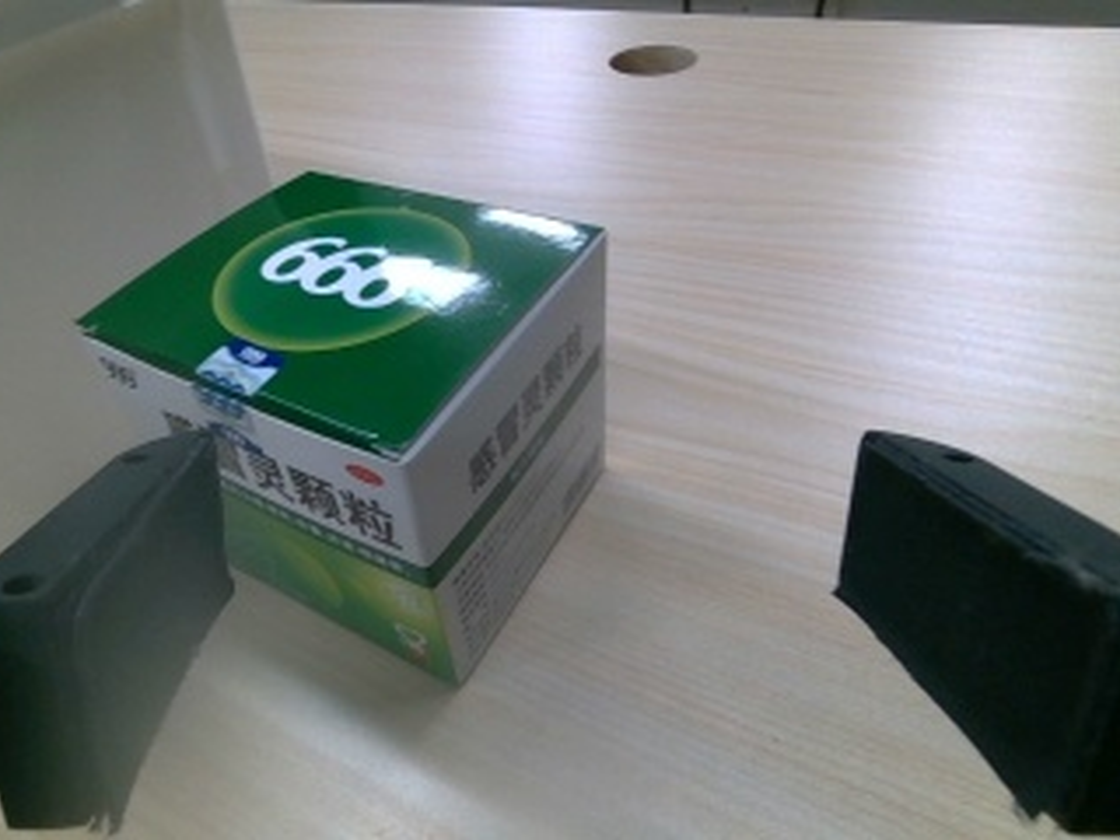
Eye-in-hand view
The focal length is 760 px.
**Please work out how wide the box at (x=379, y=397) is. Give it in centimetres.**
Best guess: 11.8 cm.

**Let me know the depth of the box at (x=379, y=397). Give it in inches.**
Around 5.2 in.

